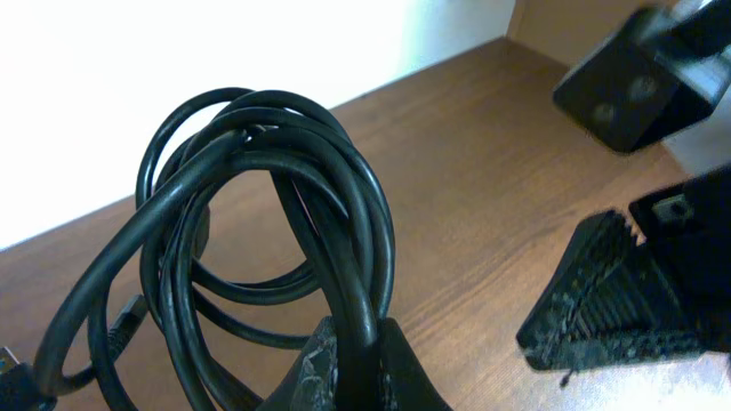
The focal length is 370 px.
What depth does the camera see pixel [122, 207] at? I need it in millimeters.
522 millimeters
Report the depth value at pixel [355, 384]. I need it in millimeters.
84 millimeters
How far is pixel [26, 32] from where the picture was taken? I need it in millimeters.
370 millimeters
is pixel [544, 122] more distant from the lens than pixel [675, 193]
yes
Which would the camera see as farther away: pixel [478, 309] or pixel [390, 164]?
pixel [390, 164]
What is the Euclidean distance between pixel [544, 122] and pixel [675, 193]? I need it in millimeters.
568 millimeters
How far is pixel [390, 164] away from pixel [355, 384]? I need it in millimeters.
517 millimeters
